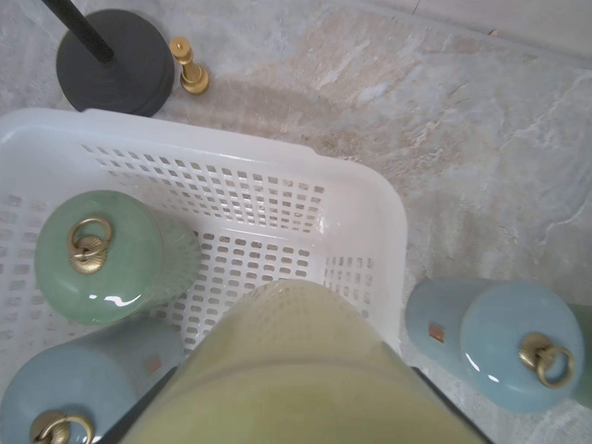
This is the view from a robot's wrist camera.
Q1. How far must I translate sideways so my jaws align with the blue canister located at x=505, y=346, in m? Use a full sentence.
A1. Relative to the jaws, the side-to-side position of the blue canister located at x=505, y=346 is 0.135 m to the right.

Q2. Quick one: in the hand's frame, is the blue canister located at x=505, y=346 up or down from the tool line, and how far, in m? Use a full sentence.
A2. In the tool frame, the vertical correction needed to align with the blue canister located at x=505, y=346 is 0.044 m down.

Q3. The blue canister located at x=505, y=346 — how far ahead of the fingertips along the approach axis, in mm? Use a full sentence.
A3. The fingertips would draw level with the blue canister located at x=505, y=346 after a forward move of 51 mm.

